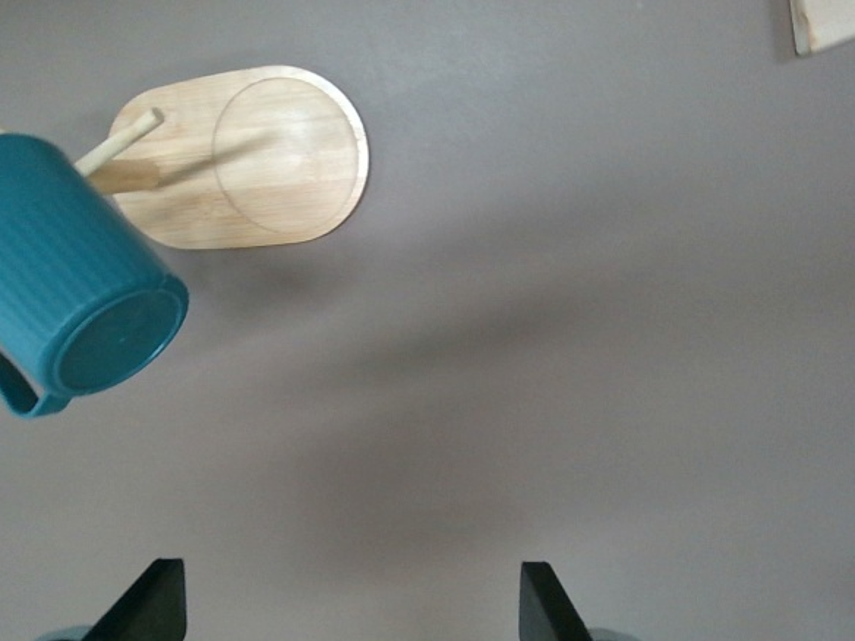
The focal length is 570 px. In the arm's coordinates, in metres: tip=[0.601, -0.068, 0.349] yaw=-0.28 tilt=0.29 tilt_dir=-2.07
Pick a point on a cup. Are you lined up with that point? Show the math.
Cup: at (50, 270)
Going straight down, the gripper lands at: (403, 283)
Offset right in the image ~ -0.139 m
Offset up in the image ~ 0.068 m
Image right, in the arm's axes = (cos(yaw), sin(yaw)) = (cos(-0.28), sin(-0.28)) = (0.961, -0.276)
Image up, in the arm's axes = (-sin(yaw), cos(yaw)) = (0.276, 0.961)
Move = offset right * image right + offset up * image up = -0.139 * (0.961, -0.276) + 0.068 * (0.276, 0.961) = (-0.115, 0.104) m
New position = tip + move = (0.601, -0.068) + (-0.115, 0.104) = (0.486, 0.036) m
Length of the move = sqrt((-0.115)**2 + 0.104**2) = 0.155 m
Lined up (within 0.02 m)? 0.155 >= 0.02, so no
